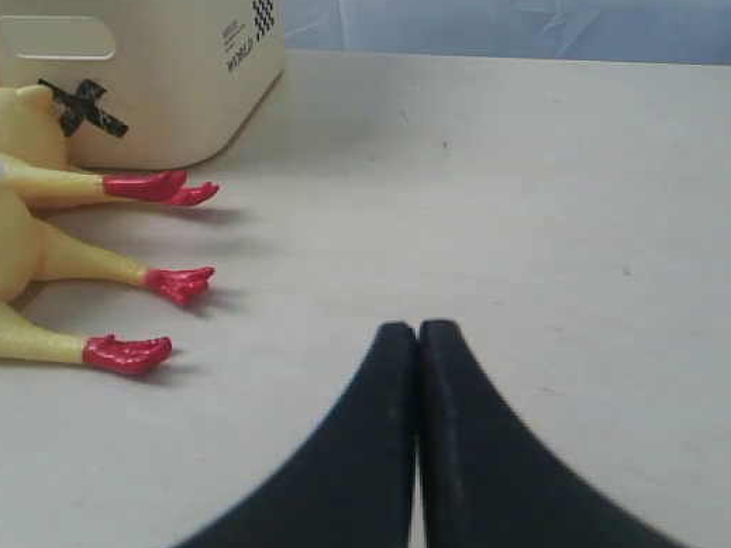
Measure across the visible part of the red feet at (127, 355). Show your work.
True span: about 4.2 cm
Endpoints: (82, 353), (169, 357)
Apparent span = sqrt((169 - 82)^2 + (357 - 353)^2) = 87 px
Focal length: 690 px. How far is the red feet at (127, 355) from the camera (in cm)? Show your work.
Distance from the camera = focal length * true span / apparent span = 690 * 4.2 / 87 = 33.3 cm
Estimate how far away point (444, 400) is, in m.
0.089
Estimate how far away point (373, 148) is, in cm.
52.6
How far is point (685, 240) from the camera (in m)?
0.420
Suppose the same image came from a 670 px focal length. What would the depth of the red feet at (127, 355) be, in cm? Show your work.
Distance from the camera = focal length * true span / apparent span = 670 * 4.2 / 87 = 32.3 cm
